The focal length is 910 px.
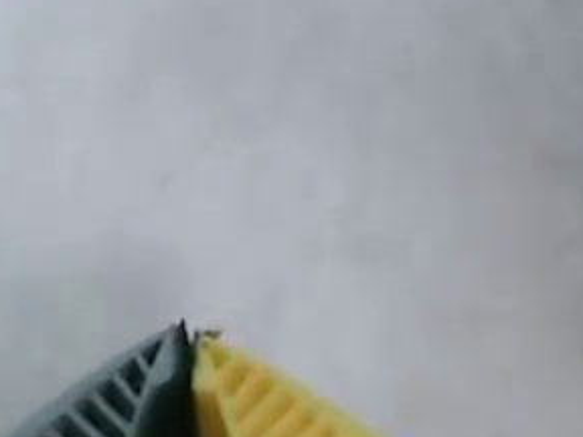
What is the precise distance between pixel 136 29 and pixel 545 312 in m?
0.082

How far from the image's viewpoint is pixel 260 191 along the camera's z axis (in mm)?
150

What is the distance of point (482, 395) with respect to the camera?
144 millimetres

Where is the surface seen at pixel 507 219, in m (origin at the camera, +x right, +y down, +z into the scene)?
(0.035, 0.000, 0.149)

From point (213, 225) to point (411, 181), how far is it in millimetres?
33

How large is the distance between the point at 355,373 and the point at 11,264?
0.058 metres

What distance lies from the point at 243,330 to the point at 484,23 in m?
0.065

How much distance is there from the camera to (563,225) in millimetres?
149

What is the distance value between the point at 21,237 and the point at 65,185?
1.1 cm

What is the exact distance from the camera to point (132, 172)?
0.151m

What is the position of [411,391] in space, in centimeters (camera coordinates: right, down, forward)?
(1.9, 2.7, 14.4)

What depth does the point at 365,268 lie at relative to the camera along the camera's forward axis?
0.484ft

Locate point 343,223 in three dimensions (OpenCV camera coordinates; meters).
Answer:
(0.008, 0.001, 0.149)

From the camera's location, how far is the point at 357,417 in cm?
14.4

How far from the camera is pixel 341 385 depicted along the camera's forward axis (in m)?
0.144

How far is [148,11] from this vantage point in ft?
0.510

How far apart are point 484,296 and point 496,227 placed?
0.037 ft

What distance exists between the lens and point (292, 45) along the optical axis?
0.506 ft
